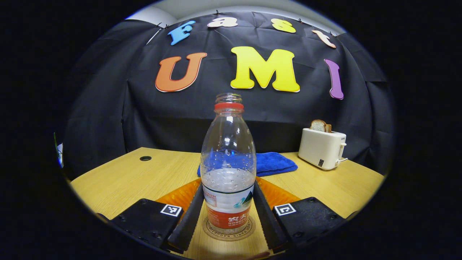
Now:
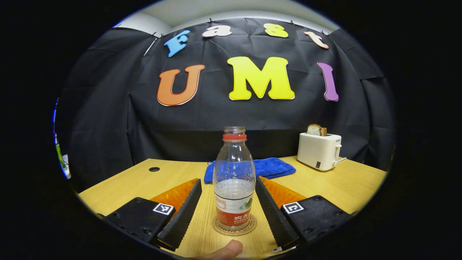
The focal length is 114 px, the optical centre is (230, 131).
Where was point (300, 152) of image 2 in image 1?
[302, 148]
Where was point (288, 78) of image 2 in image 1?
[294, 71]
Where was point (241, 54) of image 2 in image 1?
[246, 44]
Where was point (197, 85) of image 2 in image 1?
[197, 72]
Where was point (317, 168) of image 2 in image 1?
[320, 166]
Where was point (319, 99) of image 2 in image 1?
[325, 95]
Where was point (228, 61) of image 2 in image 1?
[232, 50]
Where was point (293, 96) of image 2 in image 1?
[298, 90]
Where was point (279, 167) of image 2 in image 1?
[280, 162]
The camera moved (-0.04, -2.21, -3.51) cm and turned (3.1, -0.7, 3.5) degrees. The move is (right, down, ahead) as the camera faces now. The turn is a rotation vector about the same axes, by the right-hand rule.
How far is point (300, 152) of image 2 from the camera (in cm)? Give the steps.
Same point in image 1: (302, 148)
Lens distortion: too large to triangulate
Depth by eye ≈ 45.7 cm
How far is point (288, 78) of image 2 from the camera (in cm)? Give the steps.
Same point in image 1: (294, 71)
Lens distortion: too large to triangulate
Depth by eye ≈ 47.7 cm
